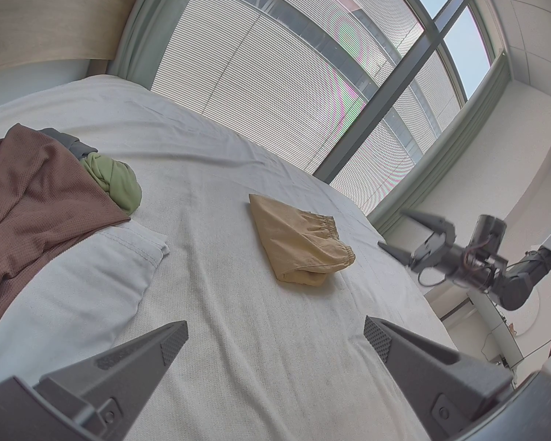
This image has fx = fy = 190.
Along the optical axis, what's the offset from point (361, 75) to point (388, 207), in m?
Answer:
0.602
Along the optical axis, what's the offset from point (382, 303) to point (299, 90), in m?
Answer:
0.583
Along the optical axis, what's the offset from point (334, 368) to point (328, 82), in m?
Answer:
0.830
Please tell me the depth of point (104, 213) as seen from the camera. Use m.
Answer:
0.189
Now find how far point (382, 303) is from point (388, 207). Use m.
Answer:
1.474
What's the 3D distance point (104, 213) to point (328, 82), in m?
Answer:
1.399
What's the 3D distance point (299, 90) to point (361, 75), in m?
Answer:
0.496
